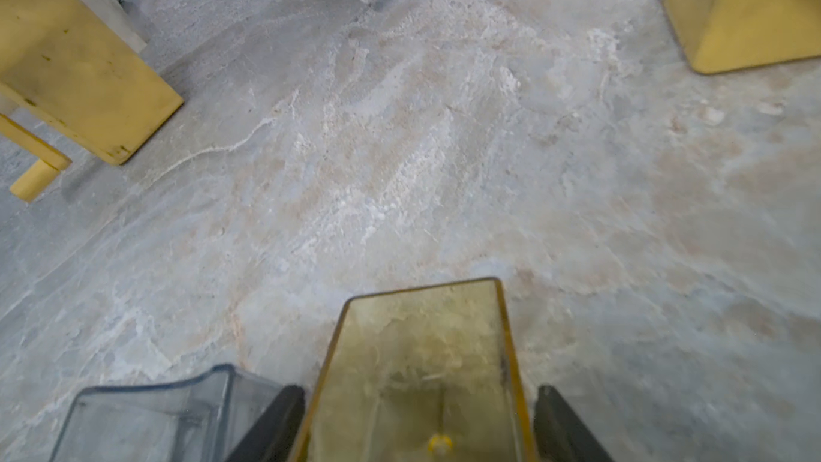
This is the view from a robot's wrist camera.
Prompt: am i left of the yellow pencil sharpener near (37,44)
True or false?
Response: false

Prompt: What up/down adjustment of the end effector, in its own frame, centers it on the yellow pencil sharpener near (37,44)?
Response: It's 0.058 metres up in the gripper's frame.

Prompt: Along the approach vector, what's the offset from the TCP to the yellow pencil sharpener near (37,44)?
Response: Looks like 0.119 metres.

